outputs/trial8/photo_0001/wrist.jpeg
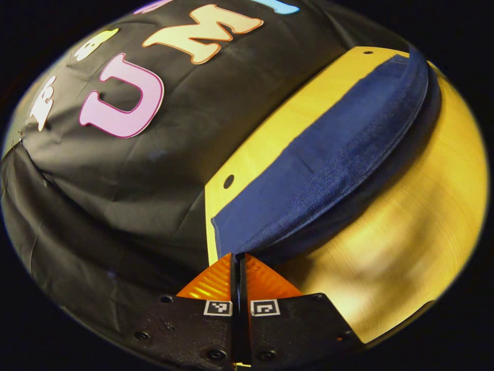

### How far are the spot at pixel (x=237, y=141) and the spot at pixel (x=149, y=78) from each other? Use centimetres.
42.2

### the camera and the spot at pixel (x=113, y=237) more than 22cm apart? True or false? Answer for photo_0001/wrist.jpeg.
true

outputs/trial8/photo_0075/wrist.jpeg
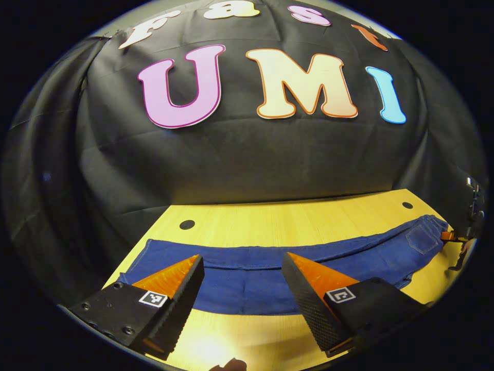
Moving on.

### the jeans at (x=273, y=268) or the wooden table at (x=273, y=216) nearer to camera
jeans

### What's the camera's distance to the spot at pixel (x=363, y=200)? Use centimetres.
52.5

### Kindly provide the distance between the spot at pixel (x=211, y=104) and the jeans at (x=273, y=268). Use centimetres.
50.6

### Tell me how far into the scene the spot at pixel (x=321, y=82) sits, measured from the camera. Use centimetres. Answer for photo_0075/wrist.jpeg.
38.6

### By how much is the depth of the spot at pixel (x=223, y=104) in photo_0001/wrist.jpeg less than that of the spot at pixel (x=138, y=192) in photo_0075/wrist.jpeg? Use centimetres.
11.7

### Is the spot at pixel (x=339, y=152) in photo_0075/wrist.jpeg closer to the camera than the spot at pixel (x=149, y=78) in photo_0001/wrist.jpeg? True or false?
false

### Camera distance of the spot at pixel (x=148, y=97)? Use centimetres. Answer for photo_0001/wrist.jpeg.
38.4

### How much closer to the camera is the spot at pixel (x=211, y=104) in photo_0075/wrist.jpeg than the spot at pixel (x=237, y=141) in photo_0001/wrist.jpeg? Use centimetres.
18.8

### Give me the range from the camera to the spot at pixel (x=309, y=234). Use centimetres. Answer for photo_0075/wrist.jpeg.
40.7

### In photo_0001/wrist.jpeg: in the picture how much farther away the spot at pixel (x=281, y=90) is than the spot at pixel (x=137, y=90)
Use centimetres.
14.6

